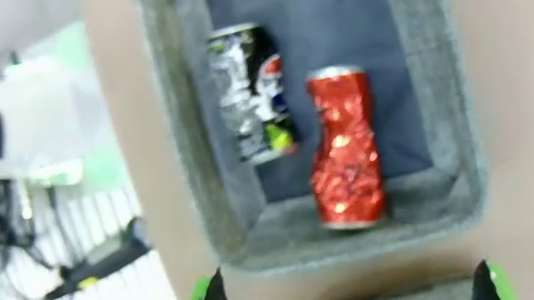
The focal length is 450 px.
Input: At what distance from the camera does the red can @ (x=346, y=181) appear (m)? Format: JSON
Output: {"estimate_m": 0.352}
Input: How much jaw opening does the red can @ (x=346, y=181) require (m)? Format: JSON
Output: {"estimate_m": 0.044}
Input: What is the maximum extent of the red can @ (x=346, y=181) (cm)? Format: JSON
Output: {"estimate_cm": 12.5}
